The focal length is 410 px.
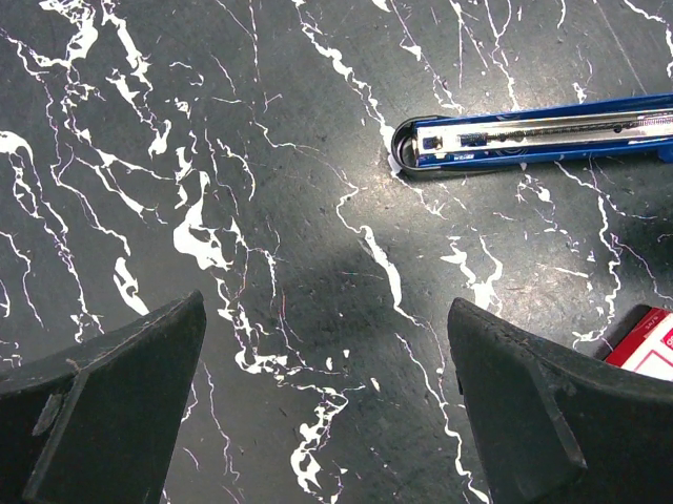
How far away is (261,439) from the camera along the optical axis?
24.6 centimetres

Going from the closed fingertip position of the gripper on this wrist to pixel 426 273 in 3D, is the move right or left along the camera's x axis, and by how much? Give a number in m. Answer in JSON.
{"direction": "right", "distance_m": 0.056}

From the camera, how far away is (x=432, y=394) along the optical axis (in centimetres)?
23.3

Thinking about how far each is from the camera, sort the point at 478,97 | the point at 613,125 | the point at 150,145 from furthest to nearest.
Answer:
the point at 150,145, the point at 478,97, the point at 613,125

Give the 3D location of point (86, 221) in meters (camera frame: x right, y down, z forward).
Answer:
(-0.148, -0.021, 0.251)

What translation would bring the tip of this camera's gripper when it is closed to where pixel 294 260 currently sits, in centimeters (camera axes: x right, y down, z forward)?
(-1.8, -1.5, 8.8)

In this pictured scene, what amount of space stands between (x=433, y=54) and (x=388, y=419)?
8.11 inches

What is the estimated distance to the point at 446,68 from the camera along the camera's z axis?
222 mm

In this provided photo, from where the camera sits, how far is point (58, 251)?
0.833 feet

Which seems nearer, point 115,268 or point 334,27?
point 334,27

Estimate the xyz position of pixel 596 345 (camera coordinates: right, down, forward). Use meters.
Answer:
(0.146, 0.050, 0.222)

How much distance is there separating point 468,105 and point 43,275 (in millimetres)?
273

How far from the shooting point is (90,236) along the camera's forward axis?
9.87 inches

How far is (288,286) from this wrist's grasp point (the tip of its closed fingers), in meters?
0.09

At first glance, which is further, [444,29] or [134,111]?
[134,111]

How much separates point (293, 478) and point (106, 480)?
0.18 meters

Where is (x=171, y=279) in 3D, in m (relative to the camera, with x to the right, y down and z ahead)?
(-0.094, 0.015, 0.247)

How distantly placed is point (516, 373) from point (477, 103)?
0.17 m

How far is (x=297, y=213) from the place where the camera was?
236 millimetres

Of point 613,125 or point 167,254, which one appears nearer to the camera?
point 613,125

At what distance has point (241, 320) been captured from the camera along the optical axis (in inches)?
9.57

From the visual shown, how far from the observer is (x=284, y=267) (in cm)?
23.8

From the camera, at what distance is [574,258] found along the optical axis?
220 mm

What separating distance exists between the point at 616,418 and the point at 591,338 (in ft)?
0.62

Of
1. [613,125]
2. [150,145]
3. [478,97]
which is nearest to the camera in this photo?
[613,125]

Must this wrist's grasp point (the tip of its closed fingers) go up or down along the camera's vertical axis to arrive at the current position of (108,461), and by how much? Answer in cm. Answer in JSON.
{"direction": "down", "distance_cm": 2.5}

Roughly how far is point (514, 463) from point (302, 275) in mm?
159
